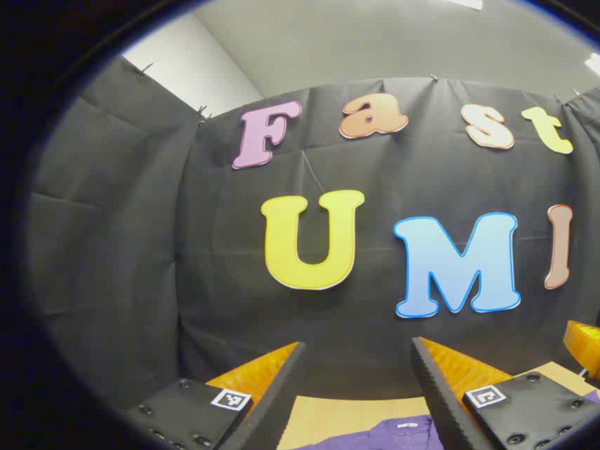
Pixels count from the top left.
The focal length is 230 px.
What's the z-distance of the worktop located at column 345, row 411 from the camera (cm)? Leave out the unit.
Answer:
42.8
closer one? the point at column 384, row 283 / the point at column 218, row 297
Answer:
point at column 384, row 283
Compute the depth of the point at column 234, row 190 in camera coordinates. Use cm. Leave out the unit.
Answer:
82.2
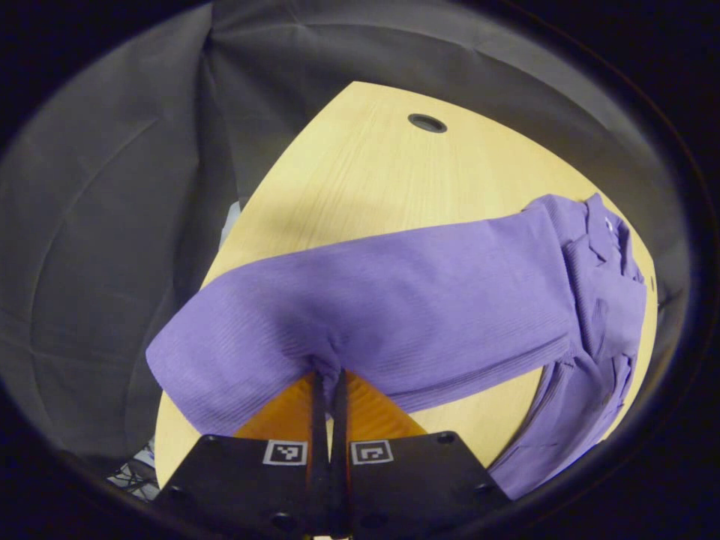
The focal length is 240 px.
What's the z-distance of the worktop located at column 374, row 172 from the camera (cm)? Leave out the unit.
Answer:
20.0
closer one? the point at column 252, row 376 / the point at column 269, row 285
Answer:
point at column 252, row 376
Compute the depth of the point at column 499, row 311 in camera coordinates. Use cm. Leave out the unit.
Answer:
16.4
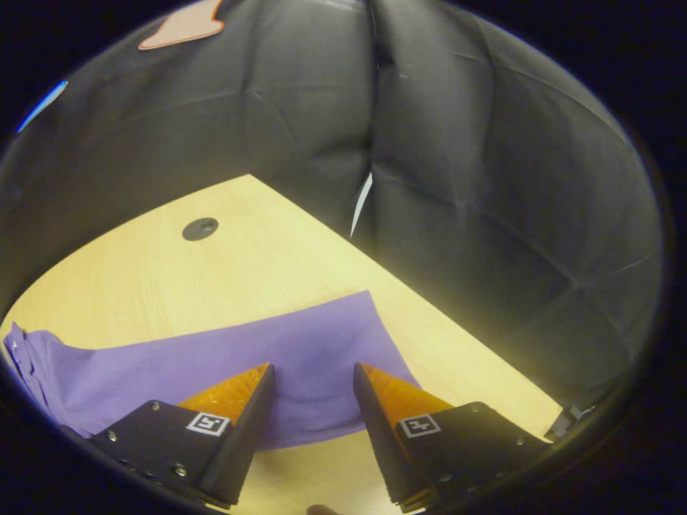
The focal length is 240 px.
What's the z-distance of the point at column 454, row 331 from the camera (cm)? Leave out the unit.
Answer:
17.3
closer one? the round dark grommet located at column 200, row 229 / the table located at column 185, row 278
Answer:
table
Compute the depth of the point at column 278, row 346 in camera coordinates. Use cm. Leave out the unit.
Answer:
14.8
